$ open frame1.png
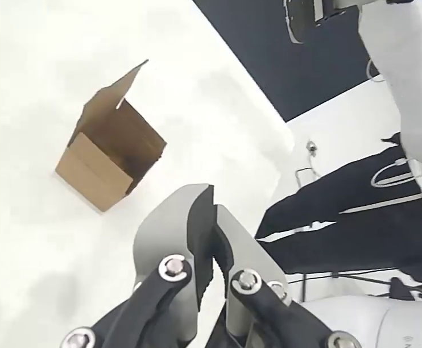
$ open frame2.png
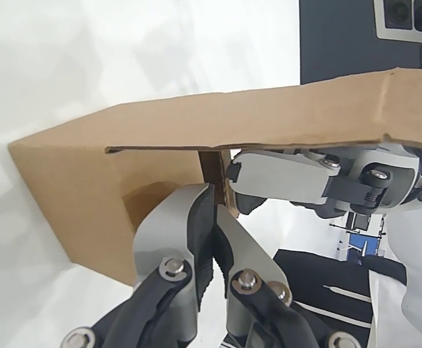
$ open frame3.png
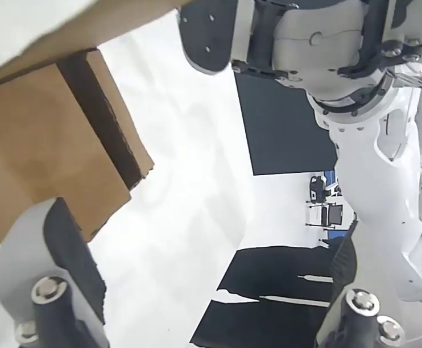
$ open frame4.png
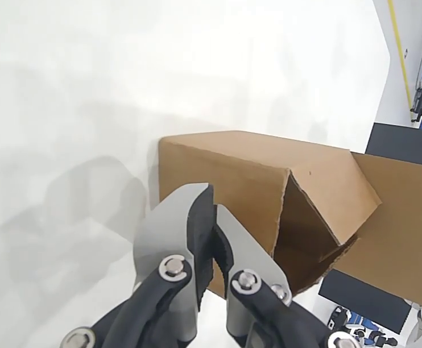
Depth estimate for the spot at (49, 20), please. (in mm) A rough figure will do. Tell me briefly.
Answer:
About 106 millimetres.
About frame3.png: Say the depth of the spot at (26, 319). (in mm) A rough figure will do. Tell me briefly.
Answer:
Maybe 72 millimetres.
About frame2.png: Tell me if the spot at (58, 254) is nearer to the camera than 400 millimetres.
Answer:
yes
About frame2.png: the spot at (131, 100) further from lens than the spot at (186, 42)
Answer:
no
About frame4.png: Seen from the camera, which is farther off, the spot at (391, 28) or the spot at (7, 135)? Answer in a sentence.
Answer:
The spot at (391, 28) is further.
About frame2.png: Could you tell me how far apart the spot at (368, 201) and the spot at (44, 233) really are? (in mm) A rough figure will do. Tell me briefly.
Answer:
Somewhere around 188 millimetres.
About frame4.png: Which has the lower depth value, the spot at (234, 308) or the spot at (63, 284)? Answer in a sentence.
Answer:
The spot at (234, 308) is nearer.
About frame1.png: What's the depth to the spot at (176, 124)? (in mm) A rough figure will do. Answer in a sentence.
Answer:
The depth is 500 millimetres.
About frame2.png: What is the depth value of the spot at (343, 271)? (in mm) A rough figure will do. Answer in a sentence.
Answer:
The camera is 756 millimetres from the spot at (343, 271).
